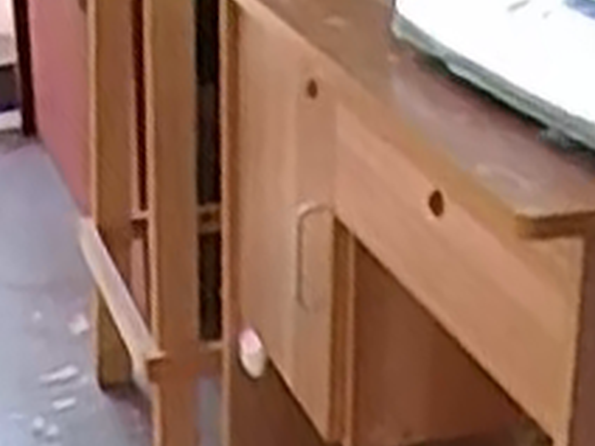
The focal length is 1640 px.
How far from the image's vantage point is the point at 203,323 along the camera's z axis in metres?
1.837

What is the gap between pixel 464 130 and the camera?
0.972 m

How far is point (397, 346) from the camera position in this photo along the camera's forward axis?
4.641 feet

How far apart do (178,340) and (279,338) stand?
1.223 ft

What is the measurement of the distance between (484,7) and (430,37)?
4.0 centimetres

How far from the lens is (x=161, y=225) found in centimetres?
193.9

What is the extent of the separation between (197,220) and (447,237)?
604mm

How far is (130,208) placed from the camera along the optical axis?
201.5cm

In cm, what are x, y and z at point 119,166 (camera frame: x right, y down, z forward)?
(-21.6, -6.8, 199.4)

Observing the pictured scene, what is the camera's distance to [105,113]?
2.022 m

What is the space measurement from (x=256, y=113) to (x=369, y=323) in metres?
0.261

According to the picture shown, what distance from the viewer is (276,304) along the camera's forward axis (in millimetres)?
1510

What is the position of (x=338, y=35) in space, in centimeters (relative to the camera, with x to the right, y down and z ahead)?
(2.9, -13.3, 116.2)

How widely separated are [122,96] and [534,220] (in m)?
1.122

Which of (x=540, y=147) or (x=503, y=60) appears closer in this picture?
(x=540, y=147)

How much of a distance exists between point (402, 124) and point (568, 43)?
0.211m

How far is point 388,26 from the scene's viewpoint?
113.1 centimetres

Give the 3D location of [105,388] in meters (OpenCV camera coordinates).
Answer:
(-0.256, 0.220, 2.184)

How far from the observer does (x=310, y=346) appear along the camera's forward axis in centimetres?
143.8

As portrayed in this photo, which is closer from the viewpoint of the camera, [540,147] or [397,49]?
[540,147]
